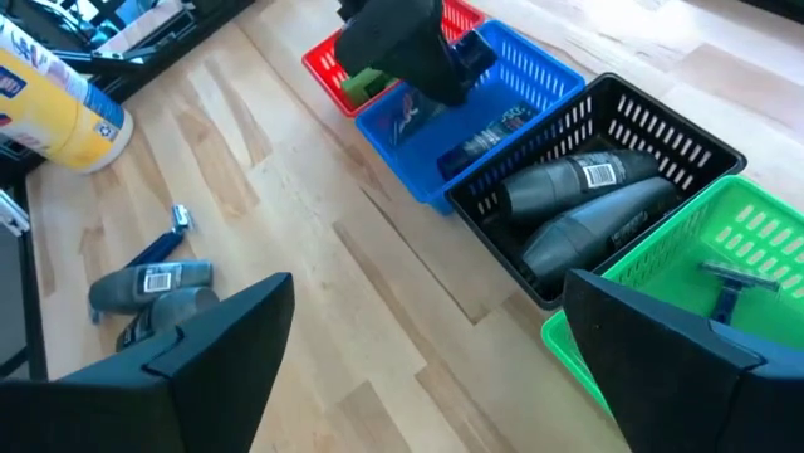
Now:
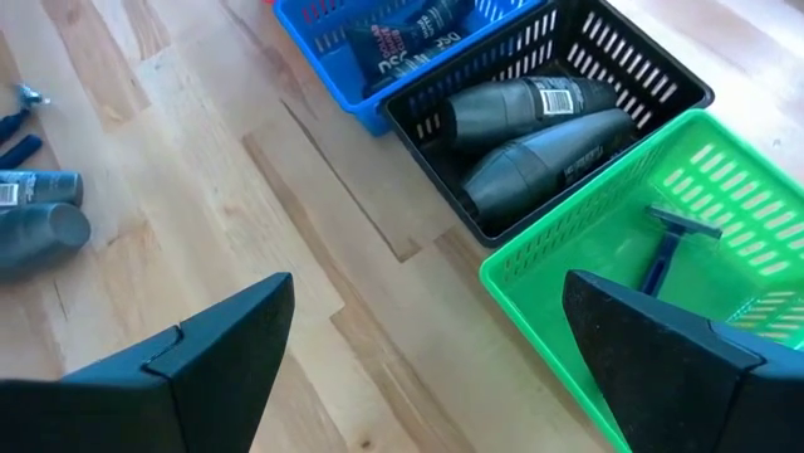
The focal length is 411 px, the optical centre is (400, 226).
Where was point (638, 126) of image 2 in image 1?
[683, 188]
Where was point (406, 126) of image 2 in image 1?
[466, 205]
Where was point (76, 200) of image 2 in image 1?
[209, 283]
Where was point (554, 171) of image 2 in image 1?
[602, 238]
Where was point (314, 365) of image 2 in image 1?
[403, 419]
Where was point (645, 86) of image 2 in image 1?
[682, 153]
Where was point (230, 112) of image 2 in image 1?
[322, 203]
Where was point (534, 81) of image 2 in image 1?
[577, 159]
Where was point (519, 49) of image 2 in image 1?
[562, 132]
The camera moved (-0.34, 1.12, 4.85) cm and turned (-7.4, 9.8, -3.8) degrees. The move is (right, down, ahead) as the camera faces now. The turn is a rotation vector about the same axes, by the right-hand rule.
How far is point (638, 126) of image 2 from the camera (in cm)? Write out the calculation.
In image 1: (683, 188)
Lens distortion: small
Corrected for the turn = (683, 188) rotated by (7.4, -9.8, 3.8) degrees = (596, 155)
Parallax in x = 596 - 638 = -42 px
Pixels from centre = 596 - 400 = 196 px
Depth = (focal length * move right - pixels from centre * move ahead) / parallax = (411 * (-0.34) - 196 * 4.85) / (-42) = (-139.74 - 950.6) / (-42) = -1090.34 / (-42) = 26.0 cm
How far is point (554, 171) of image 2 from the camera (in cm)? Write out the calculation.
In image 1: (602, 238)
Lens distortion: small
Corrected for the turn = (602, 238) rotated by (7.4, -9.8, 3.8) degrees = (522, 196)
Parallax in x = 522 - 554 = -32 px
Pixels from centre = 522 - 400 = 122 px
Depth = (focal length * move right - pixels from centre * move ahead) / parallax = (411 * (-0.34) - 122 * 4.85) / (-32) = (-139.74 - 591.7) / (-32) = -731.44 / (-32) = 22.9 cm
